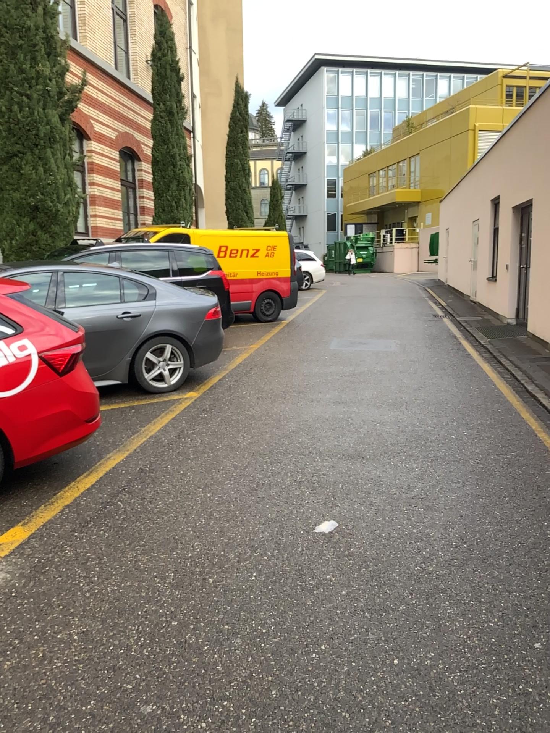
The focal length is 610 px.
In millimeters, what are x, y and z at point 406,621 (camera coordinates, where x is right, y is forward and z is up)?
(560, 2574, -1107)

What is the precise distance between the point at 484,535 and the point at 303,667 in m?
1.48

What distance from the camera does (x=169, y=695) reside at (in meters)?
2.16

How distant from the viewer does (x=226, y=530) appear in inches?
134

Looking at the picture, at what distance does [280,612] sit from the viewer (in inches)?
103

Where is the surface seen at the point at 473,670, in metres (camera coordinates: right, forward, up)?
(0.74, 2.29, -1.17)

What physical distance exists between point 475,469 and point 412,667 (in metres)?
2.16

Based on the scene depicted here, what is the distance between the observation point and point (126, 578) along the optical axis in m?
2.90

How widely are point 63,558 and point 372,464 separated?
2214 mm

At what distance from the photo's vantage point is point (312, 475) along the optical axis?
4.20 meters

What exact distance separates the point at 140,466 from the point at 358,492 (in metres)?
1.56

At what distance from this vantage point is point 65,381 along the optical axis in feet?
12.7

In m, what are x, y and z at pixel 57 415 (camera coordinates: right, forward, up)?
(-1.35, 3.82, -0.35)

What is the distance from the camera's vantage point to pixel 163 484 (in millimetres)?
4043

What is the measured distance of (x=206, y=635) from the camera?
247 centimetres

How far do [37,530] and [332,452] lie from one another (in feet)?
7.09

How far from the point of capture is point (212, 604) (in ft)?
8.82

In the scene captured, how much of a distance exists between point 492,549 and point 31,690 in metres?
2.24
